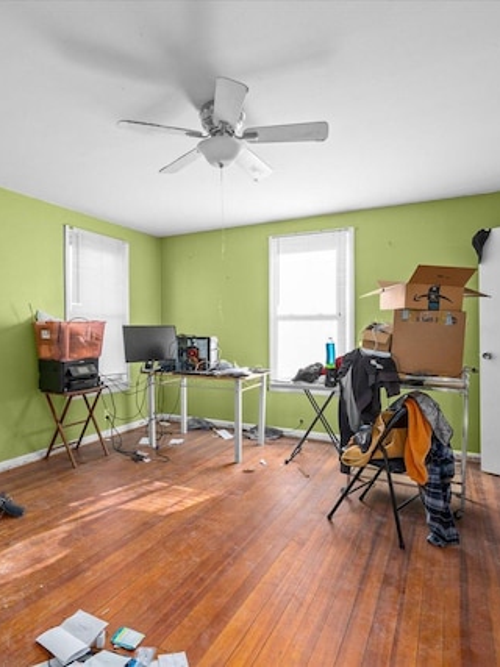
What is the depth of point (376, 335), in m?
2.91
